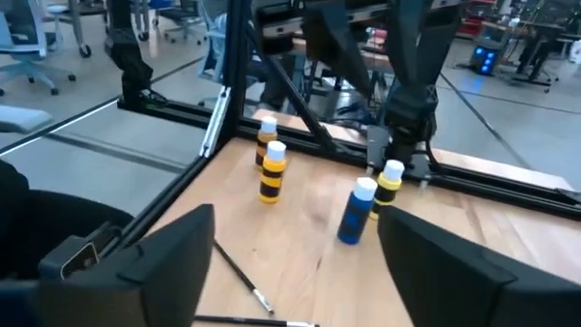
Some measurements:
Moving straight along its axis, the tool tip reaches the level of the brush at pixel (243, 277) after 21.1cm.
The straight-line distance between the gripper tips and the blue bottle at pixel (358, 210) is 33.6cm.
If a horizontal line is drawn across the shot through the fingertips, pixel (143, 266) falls below it.
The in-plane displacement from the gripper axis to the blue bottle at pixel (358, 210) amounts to 10.8cm right and 15.1cm down.
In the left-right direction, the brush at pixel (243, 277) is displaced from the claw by 4.4cm left.
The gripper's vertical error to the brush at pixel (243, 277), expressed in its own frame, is 20.5cm down.
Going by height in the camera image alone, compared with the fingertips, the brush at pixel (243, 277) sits lower.
